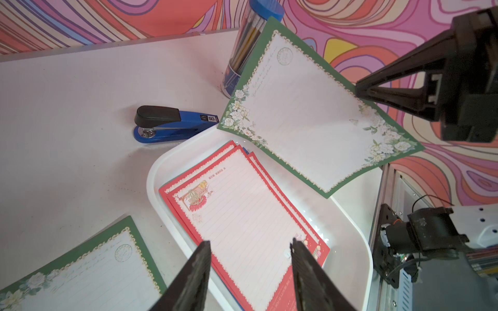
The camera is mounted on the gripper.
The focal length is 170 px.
Q1. What is the depth gap between the gripper fingertips and the blue stapler seen at (167, 124), along the approach direction only in cm? Digits only.
A1. 23

Q2. Along the gripper's pointing direction, how far is the fingertip plane from the storage box seen at (348, 228) in cm? Digits only.
A2. 17

Q3. Gripper aimed at the green-bordered sheet seen at (310, 113), within 4cm? Reply YES or NO.
A3. NO

Q4. Along the approach direction, how far must the gripper still advance to reach the green-bordered sheet seen at (310, 113) in cm? Digits only.
A4. 18

